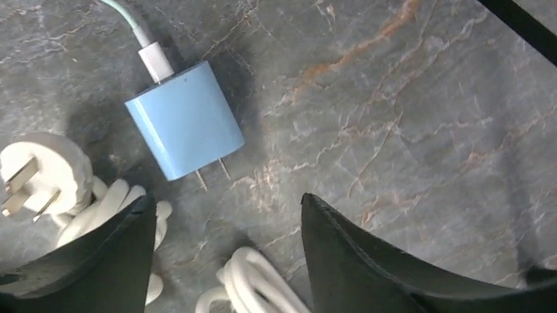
Is the closest approach of the TCP's axis to the blue charger plug within 0.3 in? (yes/no)
Answer:
No.
how far is the blue charger plug in front of gripper along the direction its pointing
Answer:
1.8 in.
